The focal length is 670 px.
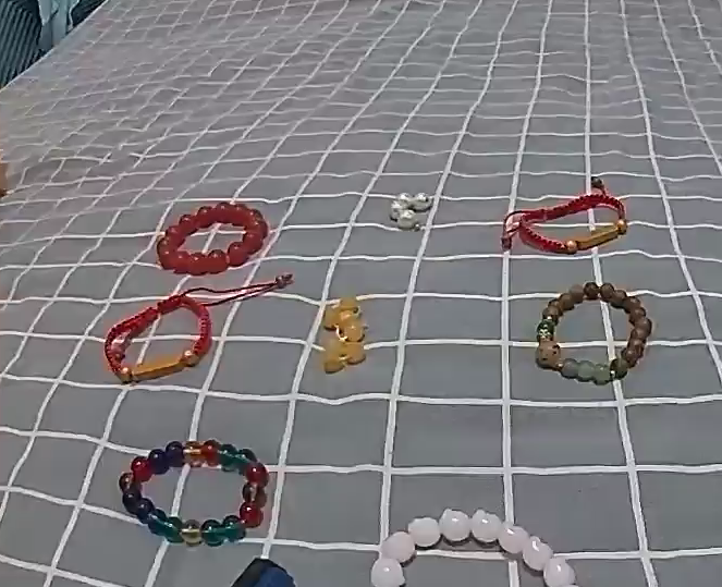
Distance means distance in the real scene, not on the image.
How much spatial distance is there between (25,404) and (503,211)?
0.307 m

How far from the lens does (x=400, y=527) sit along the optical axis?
9.66 inches

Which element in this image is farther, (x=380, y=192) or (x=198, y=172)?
(x=198, y=172)

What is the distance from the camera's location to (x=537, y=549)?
0.710 ft

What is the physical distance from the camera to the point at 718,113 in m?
0.525

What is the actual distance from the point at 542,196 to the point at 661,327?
14.9 cm

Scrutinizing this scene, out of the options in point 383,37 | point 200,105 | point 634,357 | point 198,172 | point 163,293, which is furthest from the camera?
point 383,37

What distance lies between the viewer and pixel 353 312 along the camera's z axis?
1.137 feet

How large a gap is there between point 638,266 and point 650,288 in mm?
21

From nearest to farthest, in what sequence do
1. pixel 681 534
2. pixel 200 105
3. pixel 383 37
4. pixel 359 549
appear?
pixel 681 534, pixel 359 549, pixel 200 105, pixel 383 37

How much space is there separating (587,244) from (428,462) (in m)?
0.169

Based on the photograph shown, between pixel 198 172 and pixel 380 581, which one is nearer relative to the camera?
pixel 380 581

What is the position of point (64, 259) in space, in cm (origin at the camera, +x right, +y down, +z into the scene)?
(-22.0, -3.0, 45.8)

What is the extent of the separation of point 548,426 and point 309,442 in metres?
0.104

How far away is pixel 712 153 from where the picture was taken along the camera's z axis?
456 millimetres

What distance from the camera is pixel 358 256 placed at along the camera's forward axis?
0.392 metres

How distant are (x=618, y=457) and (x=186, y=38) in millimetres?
911

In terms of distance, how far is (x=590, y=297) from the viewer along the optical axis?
1.057ft

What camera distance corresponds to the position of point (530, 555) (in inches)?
8.53

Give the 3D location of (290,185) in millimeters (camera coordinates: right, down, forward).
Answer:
(-54, -78, 484)

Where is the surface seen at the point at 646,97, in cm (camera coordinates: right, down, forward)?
(25.0, -18.8, 56.0)

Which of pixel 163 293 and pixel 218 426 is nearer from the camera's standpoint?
pixel 218 426

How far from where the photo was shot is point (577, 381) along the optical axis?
0.283 meters
